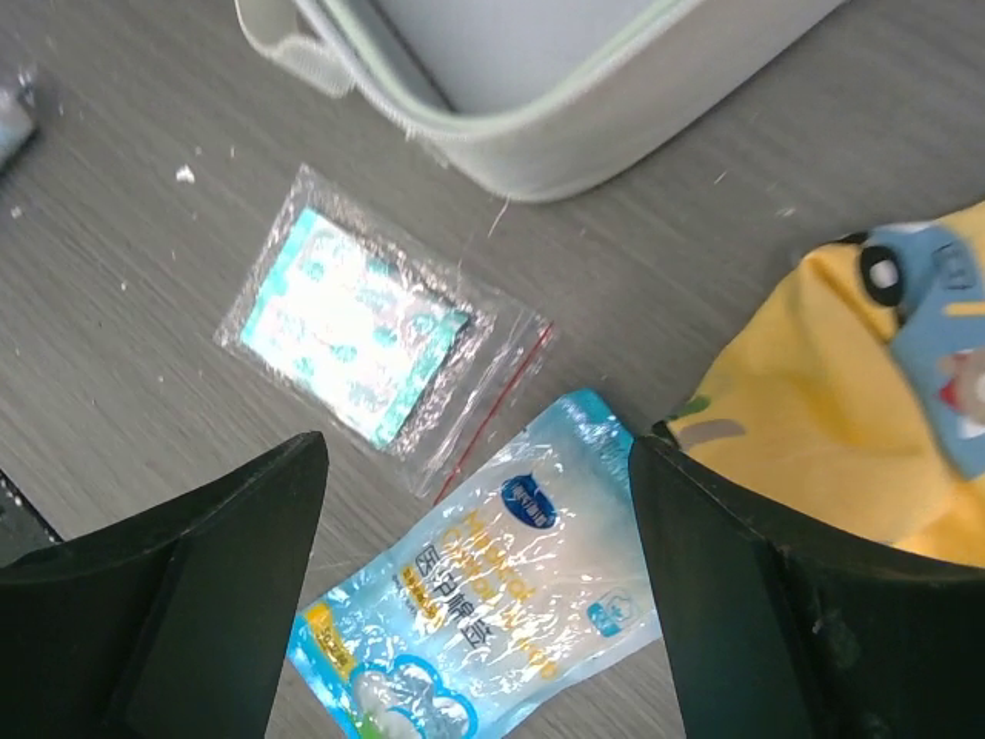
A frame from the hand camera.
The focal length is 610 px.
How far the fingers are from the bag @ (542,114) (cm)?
8.5
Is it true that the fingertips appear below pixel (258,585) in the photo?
no
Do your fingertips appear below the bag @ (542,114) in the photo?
yes
